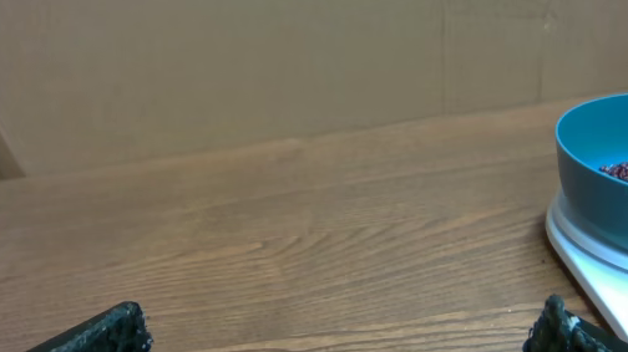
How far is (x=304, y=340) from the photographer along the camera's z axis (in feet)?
0.97

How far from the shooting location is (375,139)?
0.57 metres

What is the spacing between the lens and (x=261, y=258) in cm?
38.8

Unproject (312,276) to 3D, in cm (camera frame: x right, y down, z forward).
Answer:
(-0.1, 8.8, 35.2)

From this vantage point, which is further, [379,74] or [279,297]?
[379,74]

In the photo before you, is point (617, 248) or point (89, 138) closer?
point (617, 248)

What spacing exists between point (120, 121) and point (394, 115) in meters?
0.41

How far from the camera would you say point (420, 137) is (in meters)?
0.55

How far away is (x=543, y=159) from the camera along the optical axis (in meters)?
0.45

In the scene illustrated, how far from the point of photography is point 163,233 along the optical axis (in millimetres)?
456

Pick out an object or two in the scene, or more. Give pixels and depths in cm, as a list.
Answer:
- bowl (619, 194): 22.8 cm
- scale (613, 284): 25.6 cm

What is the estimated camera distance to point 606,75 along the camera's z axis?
567 millimetres

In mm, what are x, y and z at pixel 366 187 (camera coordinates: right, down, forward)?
(62, 13, 464)

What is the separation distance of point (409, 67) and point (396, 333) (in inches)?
15.79

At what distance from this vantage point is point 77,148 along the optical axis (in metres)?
0.64

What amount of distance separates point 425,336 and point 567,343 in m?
0.21

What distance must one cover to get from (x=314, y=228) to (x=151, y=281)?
16.0 cm
